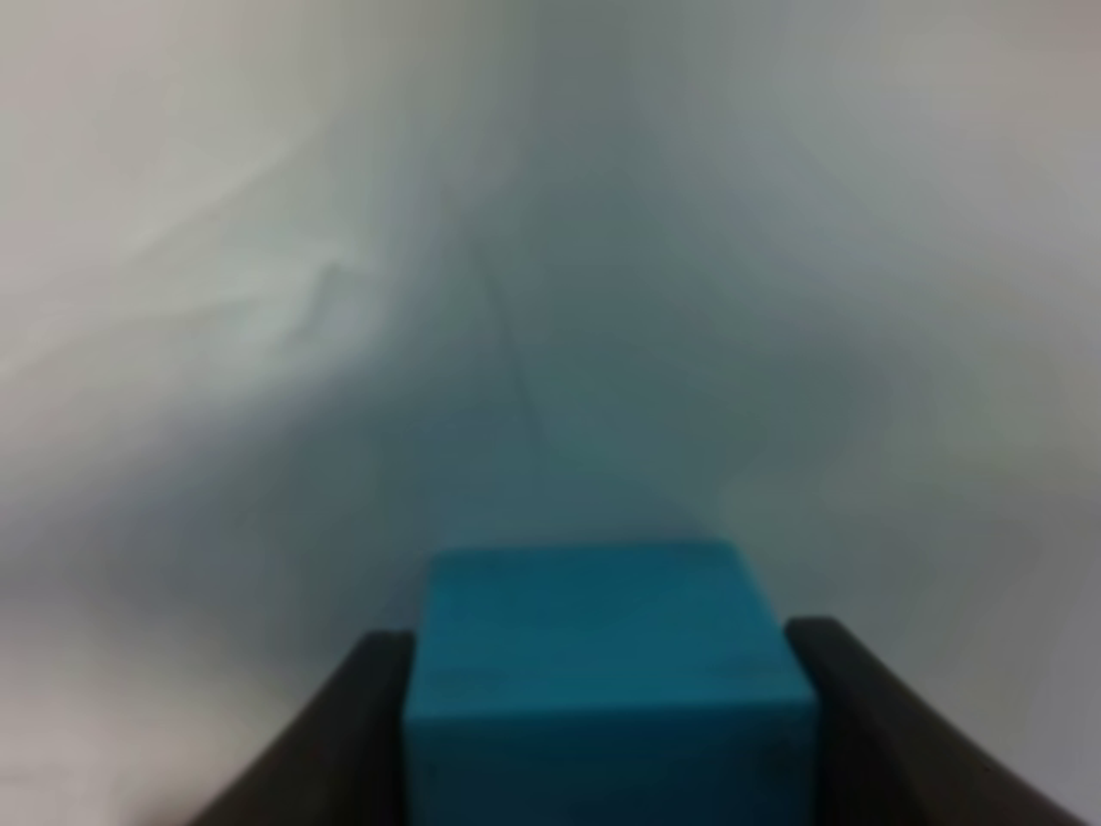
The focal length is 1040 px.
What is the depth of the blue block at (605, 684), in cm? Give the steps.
Real size ≈ 4.1 cm
Edges: (412, 684), (807, 684)
Size in pixels = 807 - 412 = 395 px
Distance = focal length * real size / size in pixels = 1040 * 4.1 / 395 = 10.8 cm
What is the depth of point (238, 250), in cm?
12.1
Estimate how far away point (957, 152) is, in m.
0.126
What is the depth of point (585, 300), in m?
0.126
